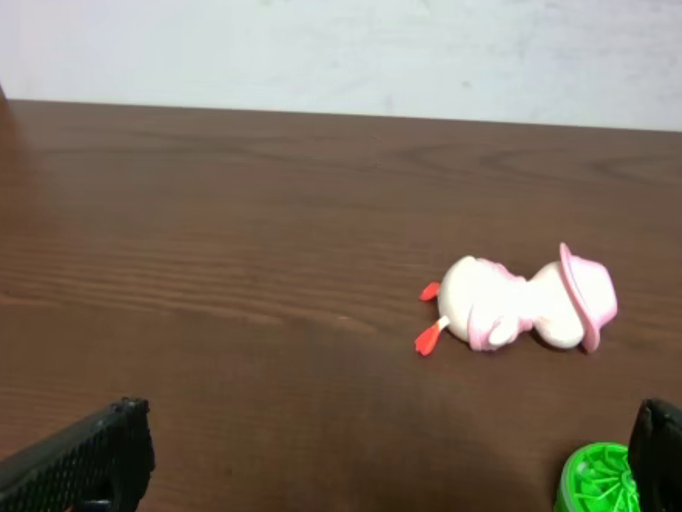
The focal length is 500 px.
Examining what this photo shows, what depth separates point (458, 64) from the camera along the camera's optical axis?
0.54 meters

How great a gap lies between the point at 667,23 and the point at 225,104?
19.44 inches

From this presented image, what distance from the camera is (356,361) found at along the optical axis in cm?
31.0

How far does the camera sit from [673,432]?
0.244 ft

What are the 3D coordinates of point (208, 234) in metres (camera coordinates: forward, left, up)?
(0.420, 0.107, 0.018)

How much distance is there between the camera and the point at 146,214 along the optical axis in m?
0.45

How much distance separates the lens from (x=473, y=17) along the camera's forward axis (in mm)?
503

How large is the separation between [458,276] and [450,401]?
0.07 meters

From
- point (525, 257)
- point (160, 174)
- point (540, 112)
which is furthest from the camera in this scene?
point (540, 112)

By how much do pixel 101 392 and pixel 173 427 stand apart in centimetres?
5.4

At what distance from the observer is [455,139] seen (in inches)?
21.36

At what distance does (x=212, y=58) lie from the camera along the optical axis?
0.59 meters

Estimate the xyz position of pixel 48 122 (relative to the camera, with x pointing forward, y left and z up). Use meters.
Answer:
(0.613, 0.341, 0.156)

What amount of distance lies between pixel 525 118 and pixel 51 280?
49.0 centimetres

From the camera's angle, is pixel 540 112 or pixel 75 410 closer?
pixel 75 410

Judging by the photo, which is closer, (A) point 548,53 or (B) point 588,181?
(B) point 588,181

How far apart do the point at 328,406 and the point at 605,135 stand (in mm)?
456

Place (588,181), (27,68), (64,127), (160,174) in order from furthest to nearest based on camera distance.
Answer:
(27,68)
(64,127)
(160,174)
(588,181)

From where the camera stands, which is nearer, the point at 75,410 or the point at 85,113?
the point at 75,410

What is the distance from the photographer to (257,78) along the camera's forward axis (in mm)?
592

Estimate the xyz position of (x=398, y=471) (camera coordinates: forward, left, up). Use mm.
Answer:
(252, -29, -108)

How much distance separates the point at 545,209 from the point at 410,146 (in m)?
0.17

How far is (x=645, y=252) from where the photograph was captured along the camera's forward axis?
0.38 meters
